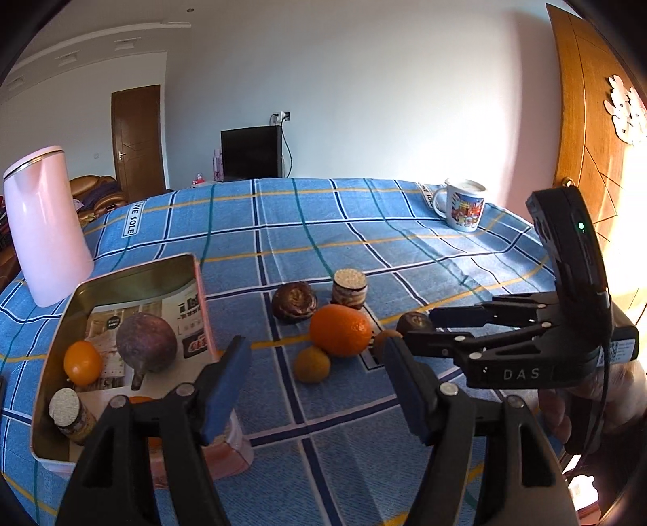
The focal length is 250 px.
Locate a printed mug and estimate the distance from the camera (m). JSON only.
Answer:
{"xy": [463, 204], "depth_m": 0.414}

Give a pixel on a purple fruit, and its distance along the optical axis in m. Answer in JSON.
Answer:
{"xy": [145, 344], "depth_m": 0.133}

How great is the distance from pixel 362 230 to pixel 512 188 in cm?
98.8

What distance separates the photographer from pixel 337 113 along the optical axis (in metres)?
1.251

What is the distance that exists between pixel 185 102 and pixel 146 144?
1.213 meters

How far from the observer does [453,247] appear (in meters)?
0.367

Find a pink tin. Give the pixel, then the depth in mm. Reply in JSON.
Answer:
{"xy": [201, 308], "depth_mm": 160}

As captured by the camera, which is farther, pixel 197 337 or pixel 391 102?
pixel 391 102

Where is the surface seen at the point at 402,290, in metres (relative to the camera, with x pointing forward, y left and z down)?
(0.263, -0.095, 0.015)

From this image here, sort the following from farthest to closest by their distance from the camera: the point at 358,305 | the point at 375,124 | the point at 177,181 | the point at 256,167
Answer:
the point at 177,181, the point at 256,167, the point at 375,124, the point at 358,305

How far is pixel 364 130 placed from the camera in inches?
47.47

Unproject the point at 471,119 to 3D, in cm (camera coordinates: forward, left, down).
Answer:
(80.3, -72.0, -73.0)

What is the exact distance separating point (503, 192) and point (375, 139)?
732 mm

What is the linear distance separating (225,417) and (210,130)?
2914mm

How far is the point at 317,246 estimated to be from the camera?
1.123 feet

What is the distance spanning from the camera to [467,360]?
0.110 meters

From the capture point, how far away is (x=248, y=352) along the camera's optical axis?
0.112 metres

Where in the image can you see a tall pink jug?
(44, 227)

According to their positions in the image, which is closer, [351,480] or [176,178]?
[351,480]

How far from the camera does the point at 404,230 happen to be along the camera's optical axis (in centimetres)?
41.0

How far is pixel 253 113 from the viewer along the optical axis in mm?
1687
